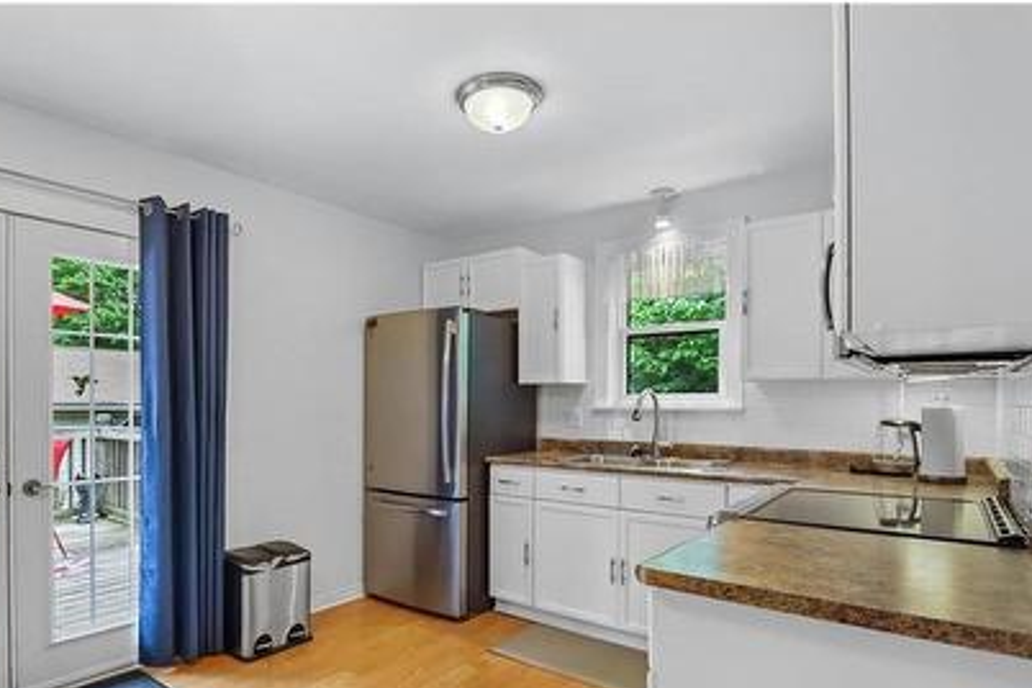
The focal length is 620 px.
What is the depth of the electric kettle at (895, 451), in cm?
275.6
